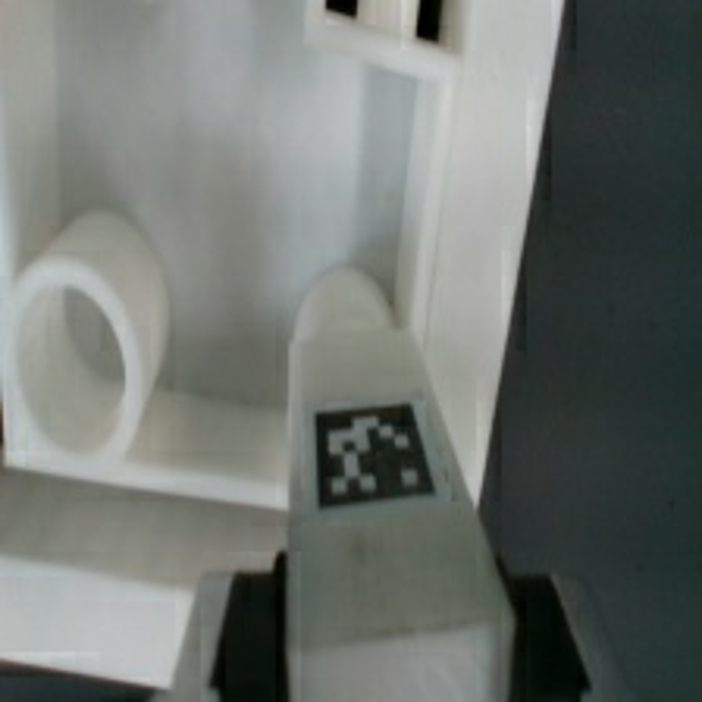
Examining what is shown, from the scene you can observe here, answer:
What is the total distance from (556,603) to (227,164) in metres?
0.10

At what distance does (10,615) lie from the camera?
13.9cm

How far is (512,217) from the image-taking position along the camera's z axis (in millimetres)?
119

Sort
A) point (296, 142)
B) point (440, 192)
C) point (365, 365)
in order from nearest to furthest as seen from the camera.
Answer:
point (365, 365) < point (440, 192) < point (296, 142)

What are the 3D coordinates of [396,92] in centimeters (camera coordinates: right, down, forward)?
(1.1, -4.0, 13.8)

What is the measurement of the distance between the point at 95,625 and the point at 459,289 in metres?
0.11

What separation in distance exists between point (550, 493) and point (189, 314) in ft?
0.41

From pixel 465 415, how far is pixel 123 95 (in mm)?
103

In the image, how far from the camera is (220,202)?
141mm

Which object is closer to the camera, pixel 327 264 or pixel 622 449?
pixel 327 264

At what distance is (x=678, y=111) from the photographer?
5.79 inches

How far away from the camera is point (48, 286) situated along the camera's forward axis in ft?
0.39

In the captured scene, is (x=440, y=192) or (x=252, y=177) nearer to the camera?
(x=440, y=192)

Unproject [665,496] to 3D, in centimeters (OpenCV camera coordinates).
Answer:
(11.0, 3.0, 17.6)

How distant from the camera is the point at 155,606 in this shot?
14.2 cm

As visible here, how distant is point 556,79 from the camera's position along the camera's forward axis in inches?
5.62

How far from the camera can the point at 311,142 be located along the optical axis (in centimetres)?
13.9

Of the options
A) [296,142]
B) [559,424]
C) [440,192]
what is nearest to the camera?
[440,192]

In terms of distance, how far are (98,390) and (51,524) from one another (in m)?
0.03

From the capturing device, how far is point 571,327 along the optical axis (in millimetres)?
159

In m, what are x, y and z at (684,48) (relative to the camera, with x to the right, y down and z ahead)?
(0.095, -0.048, 0.143)

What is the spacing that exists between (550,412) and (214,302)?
0.11 meters
